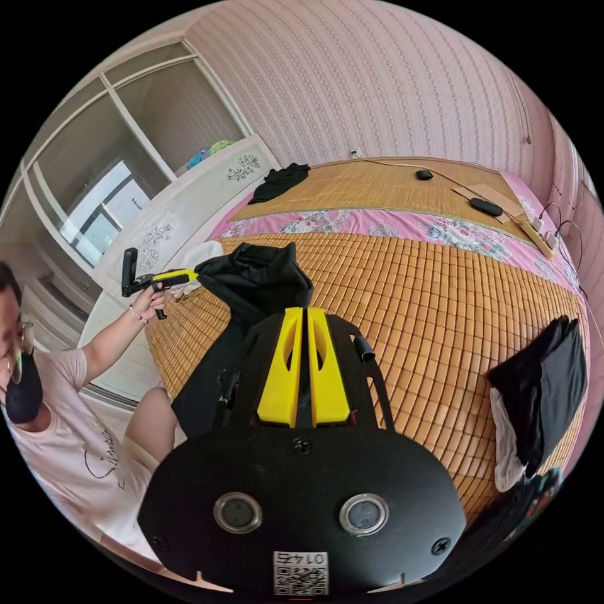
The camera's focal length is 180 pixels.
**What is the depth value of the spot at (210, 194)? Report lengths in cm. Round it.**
100 centimetres

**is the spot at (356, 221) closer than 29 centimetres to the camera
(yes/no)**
No

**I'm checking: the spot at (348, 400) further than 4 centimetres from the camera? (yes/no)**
Yes

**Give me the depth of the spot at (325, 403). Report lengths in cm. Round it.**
6 centimetres

